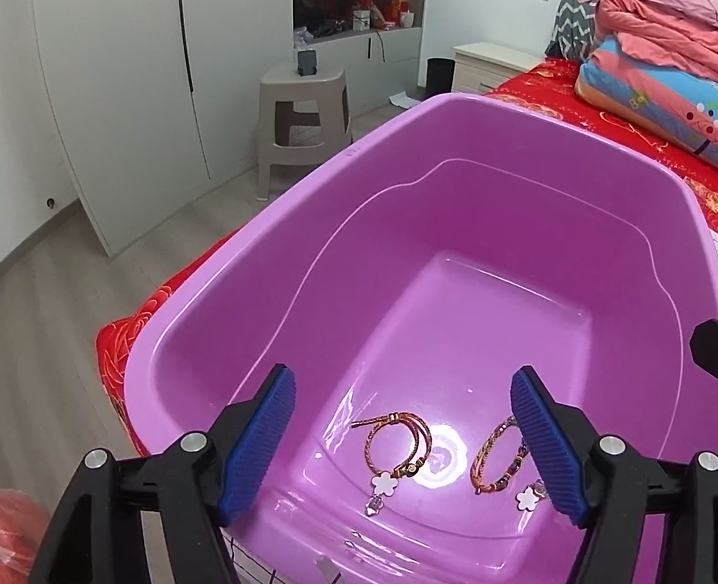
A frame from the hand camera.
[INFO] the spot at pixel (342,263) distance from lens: 24.7cm
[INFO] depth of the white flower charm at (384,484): 25.6cm
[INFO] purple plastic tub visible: true
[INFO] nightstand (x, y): (493,61)
